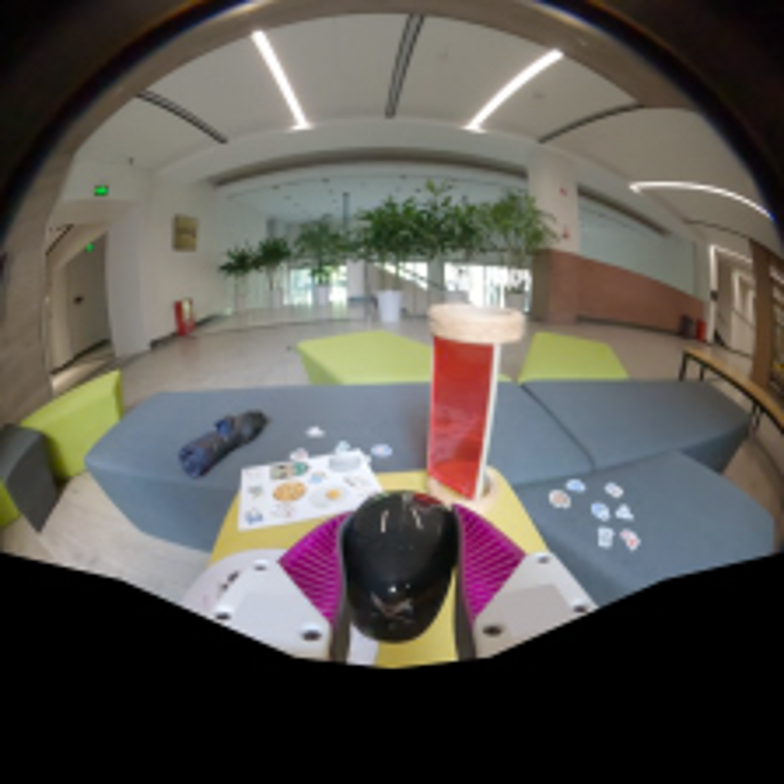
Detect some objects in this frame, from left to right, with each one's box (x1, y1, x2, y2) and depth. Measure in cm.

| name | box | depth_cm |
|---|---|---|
| framed wall picture | [172, 217, 200, 252] | 376.2 |
| red fire extinguisher box | [175, 298, 196, 336] | 400.9 |
| dark blue folded umbrella | [178, 413, 266, 480] | 57.2 |
| green potted plant | [217, 242, 256, 312] | 523.2 |
| green potted plant | [252, 238, 290, 308] | 526.1 |
| green potted plant | [294, 220, 346, 304] | 529.2 |
| lime green ottoman | [298, 332, 430, 385] | 116.4 |
| white plant pot | [374, 290, 402, 322] | 374.5 |
| green potted plant | [483, 192, 556, 308] | 348.3 |
| white plant pot | [504, 290, 525, 312] | 411.7 |
| lime green ottoman | [518, 332, 626, 382] | 116.4 |
| small round sticker | [550, 490, 570, 508] | 43.5 |

